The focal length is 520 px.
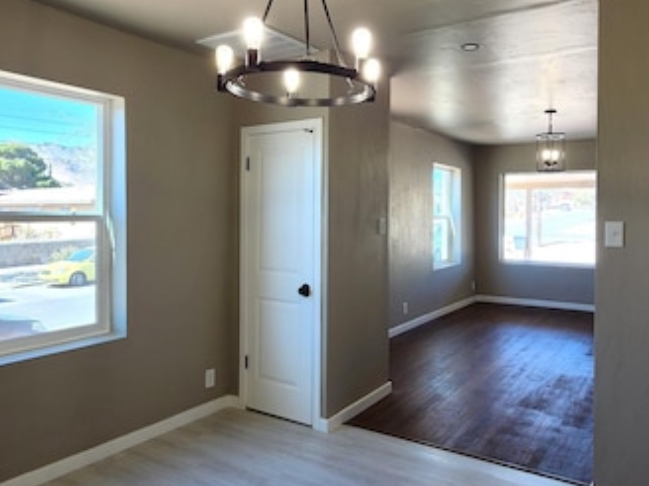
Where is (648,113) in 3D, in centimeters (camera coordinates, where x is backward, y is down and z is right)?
(-248, -64, 159)

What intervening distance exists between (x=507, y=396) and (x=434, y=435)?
3.47 ft

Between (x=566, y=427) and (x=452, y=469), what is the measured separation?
1.06 m

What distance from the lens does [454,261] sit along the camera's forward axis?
8.03 m

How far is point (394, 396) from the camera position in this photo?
14.1ft

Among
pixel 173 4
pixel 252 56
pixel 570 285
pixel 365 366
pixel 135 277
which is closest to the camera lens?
pixel 252 56

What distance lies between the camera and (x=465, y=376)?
4.81 meters

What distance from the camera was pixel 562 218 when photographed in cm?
808

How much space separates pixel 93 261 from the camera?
334 cm

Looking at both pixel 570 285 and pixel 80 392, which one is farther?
pixel 570 285

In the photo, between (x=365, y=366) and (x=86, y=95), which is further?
(x=365, y=366)

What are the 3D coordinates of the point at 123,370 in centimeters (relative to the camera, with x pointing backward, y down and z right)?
(-336, 79, -124)

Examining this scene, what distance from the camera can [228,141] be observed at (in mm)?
3951

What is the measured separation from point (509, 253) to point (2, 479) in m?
7.40

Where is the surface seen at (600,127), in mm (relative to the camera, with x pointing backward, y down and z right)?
(-2623, -598, 1426)

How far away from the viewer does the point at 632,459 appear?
2595 millimetres

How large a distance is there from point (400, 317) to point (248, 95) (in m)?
5.14

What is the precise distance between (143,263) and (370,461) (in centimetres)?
187

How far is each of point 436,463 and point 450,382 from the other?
1545 millimetres

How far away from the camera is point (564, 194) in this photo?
8025 mm

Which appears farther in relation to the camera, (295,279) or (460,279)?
(460,279)

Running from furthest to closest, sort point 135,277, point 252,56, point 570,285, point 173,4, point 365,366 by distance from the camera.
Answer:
point 570,285 > point 365,366 > point 135,277 > point 173,4 > point 252,56

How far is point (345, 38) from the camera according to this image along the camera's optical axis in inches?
130
